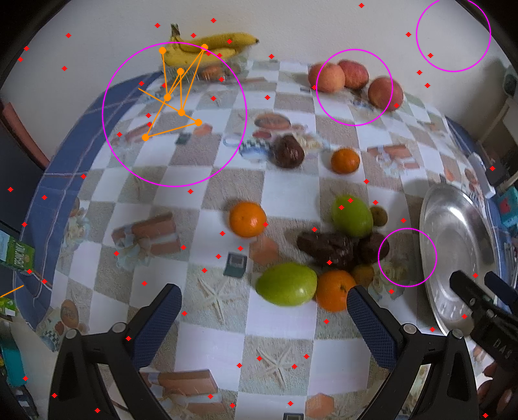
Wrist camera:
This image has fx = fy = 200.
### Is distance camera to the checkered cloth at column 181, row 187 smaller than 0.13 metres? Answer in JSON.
{"answer": false}

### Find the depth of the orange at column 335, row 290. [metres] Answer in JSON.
{"answer_m": 0.154}

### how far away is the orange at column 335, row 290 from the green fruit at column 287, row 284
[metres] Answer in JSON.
{"answer_m": 0.042}

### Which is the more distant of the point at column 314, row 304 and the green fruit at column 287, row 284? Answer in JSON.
{"answer": "point at column 314, row 304"}

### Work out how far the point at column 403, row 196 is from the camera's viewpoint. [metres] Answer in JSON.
{"answer_m": 0.226}

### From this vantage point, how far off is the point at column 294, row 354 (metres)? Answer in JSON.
{"answer_m": 0.160}

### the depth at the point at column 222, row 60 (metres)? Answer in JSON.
{"answer_m": 0.278}

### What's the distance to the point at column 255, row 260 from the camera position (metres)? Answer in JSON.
{"answer_m": 0.194}

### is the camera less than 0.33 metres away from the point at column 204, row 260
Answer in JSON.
{"answer": true}

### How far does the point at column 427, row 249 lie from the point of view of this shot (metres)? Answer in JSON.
{"answer_m": 0.195}

